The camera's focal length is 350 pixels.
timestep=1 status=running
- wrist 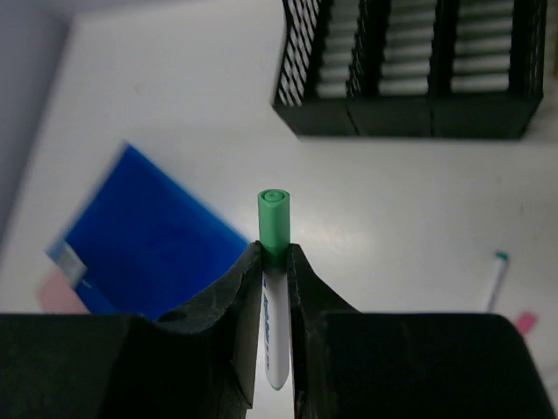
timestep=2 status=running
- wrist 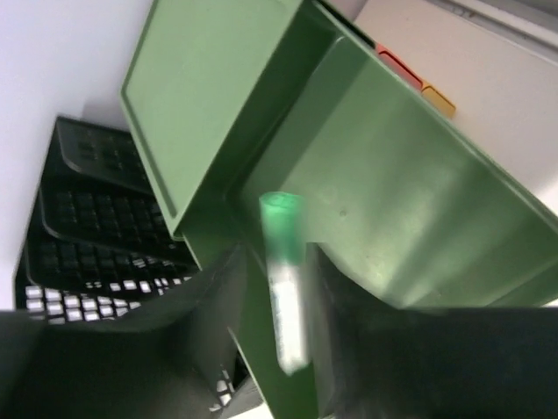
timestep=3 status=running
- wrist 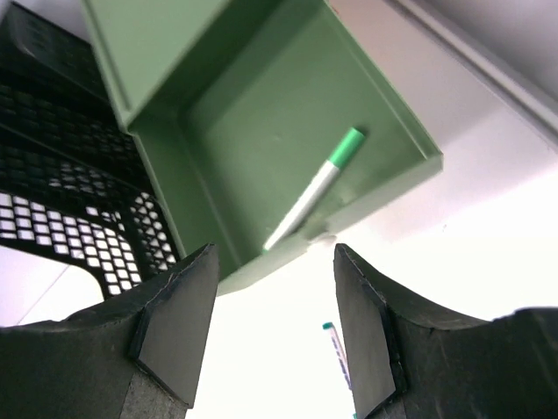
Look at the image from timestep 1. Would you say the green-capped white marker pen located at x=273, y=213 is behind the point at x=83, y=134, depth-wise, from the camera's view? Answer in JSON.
{"result": false}

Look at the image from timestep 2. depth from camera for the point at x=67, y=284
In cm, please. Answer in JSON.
{"result_cm": 39.6}

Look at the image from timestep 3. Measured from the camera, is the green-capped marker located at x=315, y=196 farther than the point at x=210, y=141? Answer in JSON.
{"result": false}

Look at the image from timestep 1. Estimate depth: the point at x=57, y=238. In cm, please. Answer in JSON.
{"result_cm": 58.2}

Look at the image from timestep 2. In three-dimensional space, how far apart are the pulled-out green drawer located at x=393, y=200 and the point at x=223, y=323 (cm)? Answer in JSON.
{"result_cm": 13.9}

